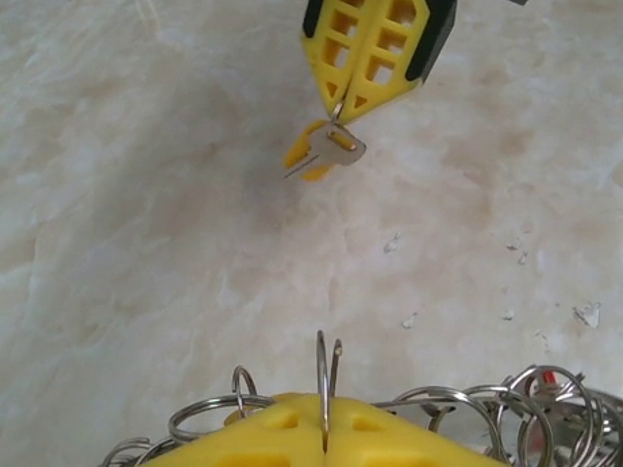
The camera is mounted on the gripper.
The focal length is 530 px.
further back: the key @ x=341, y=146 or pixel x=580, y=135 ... pixel x=580, y=135
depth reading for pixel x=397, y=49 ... 0.21 m
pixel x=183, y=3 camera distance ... 0.51 m
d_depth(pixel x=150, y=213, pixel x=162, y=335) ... 0.05 m
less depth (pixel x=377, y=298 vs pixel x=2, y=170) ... pixel x=377, y=298
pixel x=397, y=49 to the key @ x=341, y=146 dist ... 0.05 m
